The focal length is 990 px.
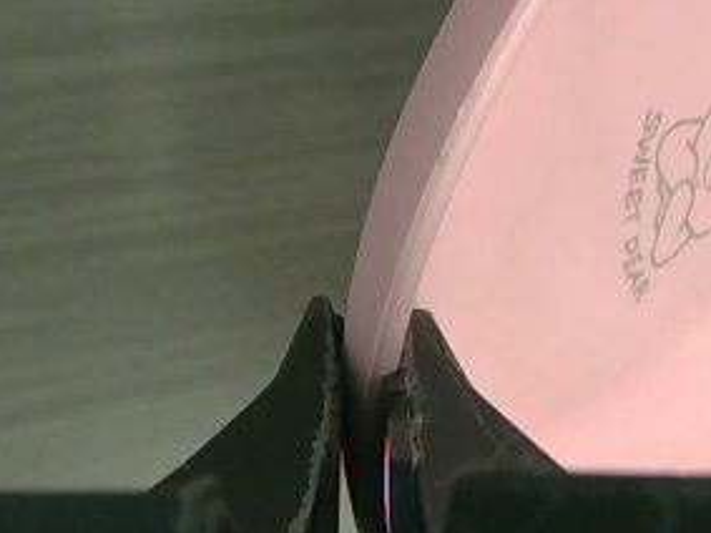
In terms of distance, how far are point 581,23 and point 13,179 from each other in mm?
221

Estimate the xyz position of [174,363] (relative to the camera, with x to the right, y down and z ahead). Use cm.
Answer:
(-5.8, 3.1, 32.2)

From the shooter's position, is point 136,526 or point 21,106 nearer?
point 136,526

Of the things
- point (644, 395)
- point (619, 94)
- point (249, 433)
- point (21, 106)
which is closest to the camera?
point (249, 433)

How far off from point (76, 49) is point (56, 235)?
60 mm

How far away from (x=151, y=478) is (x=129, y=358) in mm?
39

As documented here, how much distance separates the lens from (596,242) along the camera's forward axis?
173mm

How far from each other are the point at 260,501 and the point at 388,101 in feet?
0.90

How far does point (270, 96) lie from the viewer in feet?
1.09

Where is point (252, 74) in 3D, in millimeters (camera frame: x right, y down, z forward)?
(-34, -65, 330)

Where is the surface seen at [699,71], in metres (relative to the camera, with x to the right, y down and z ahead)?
(0.060, -0.034, 0.167)

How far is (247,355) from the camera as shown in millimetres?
328

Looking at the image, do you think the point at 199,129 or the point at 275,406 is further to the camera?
the point at 199,129

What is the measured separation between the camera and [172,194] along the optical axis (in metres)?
0.32

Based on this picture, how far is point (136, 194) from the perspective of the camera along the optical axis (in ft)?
1.05

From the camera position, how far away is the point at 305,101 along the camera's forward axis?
1.096ft

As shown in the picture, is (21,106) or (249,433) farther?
(21,106)

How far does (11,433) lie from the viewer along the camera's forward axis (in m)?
0.31

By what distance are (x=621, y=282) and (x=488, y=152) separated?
56 mm

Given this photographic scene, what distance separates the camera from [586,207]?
166 millimetres

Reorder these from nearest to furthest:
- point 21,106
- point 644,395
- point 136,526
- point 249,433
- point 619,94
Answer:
point 136,526 → point 249,433 → point 619,94 → point 644,395 → point 21,106

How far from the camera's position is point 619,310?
189mm

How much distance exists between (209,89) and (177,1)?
0.102 feet
